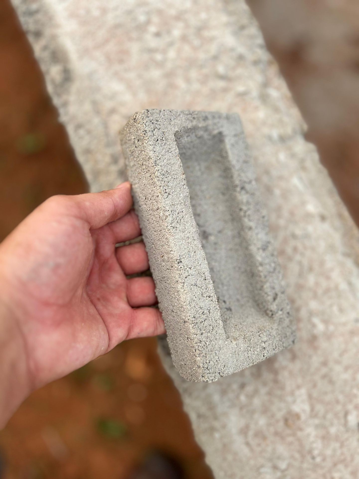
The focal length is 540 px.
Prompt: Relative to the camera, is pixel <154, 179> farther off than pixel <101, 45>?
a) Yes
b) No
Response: b

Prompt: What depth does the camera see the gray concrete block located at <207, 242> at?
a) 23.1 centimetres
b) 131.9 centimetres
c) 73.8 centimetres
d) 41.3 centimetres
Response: d

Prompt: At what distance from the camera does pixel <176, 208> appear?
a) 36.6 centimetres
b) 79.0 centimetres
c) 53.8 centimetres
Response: a

